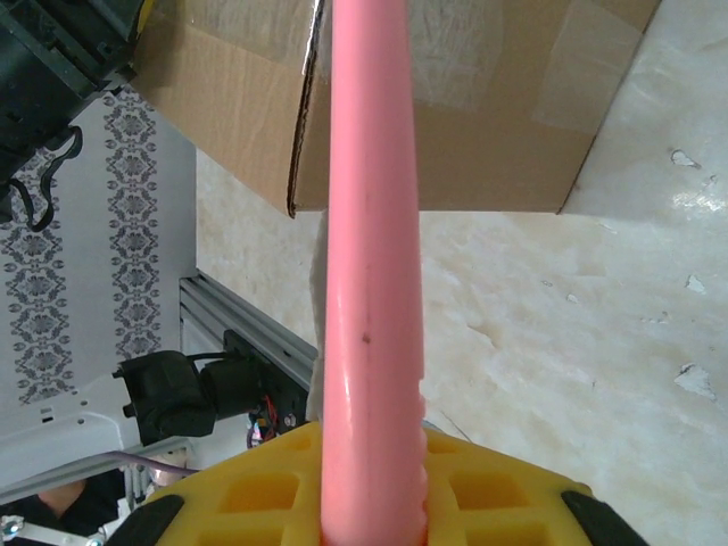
Quick one: depth of the pink cutter at column 370, row 284 in cm? Roughly is fine.
6
Tell me if the spot at column 247, row 225 is farther away than the spot at column 499, row 182. True or false?
True
Which would the camera see as farther away: the spot at column 427, row 338 or the spot at column 559, row 491?
spot at column 427, row 338
which one is more distant the spot at column 106, row 272 or the spot at column 464, row 24
spot at column 106, row 272
How far away from the viewer does the spot at column 142, row 276 sit in cm? Roughly is fine.
73
